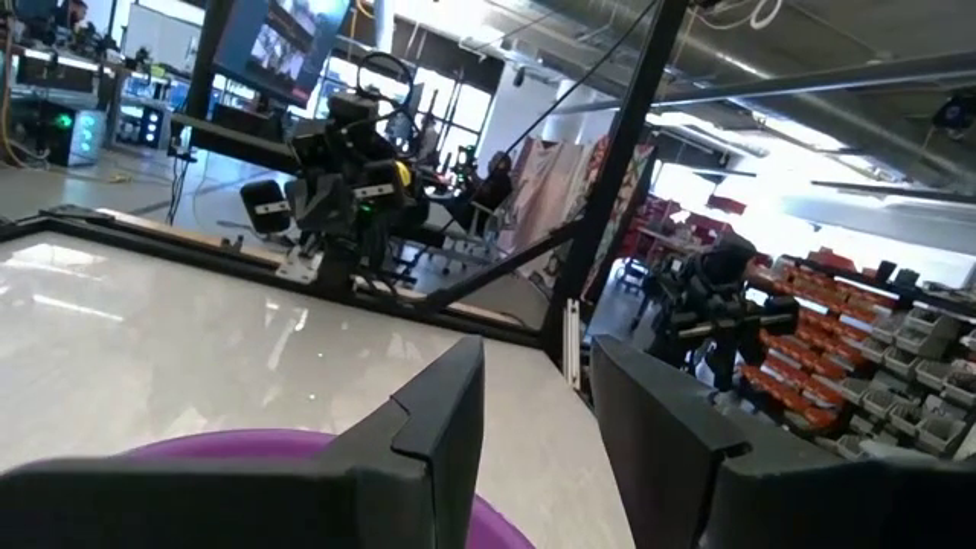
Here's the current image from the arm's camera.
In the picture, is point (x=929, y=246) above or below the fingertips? In the picture, point (x=929, y=246) is above the fingertips.
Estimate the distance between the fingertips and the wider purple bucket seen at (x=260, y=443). It measures 10.2 cm.
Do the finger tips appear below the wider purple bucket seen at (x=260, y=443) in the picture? No.
